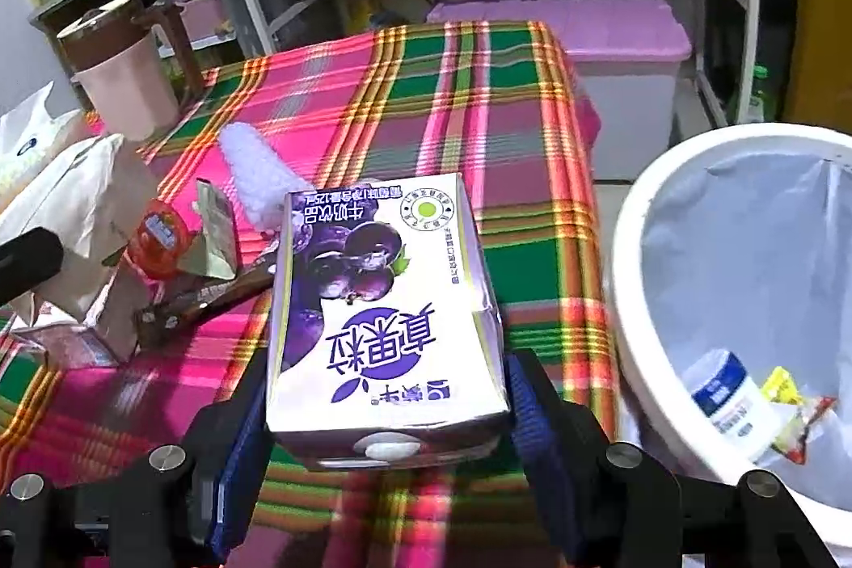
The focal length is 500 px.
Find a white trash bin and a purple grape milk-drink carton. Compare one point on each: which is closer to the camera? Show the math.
White trash bin: at (790, 246), depth ≈ 23.8 cm
Purple grape milk-drink carton: at (386, 322), depth ≈ 10.9 cm
Depths: 10.9 < 23.8
Closer to the camera: purple grape milk-drink carton
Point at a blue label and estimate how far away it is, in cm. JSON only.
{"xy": [732, 373], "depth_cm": 23.1}
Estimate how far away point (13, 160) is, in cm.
37.1
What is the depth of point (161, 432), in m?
0.191
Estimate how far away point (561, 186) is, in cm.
24.5
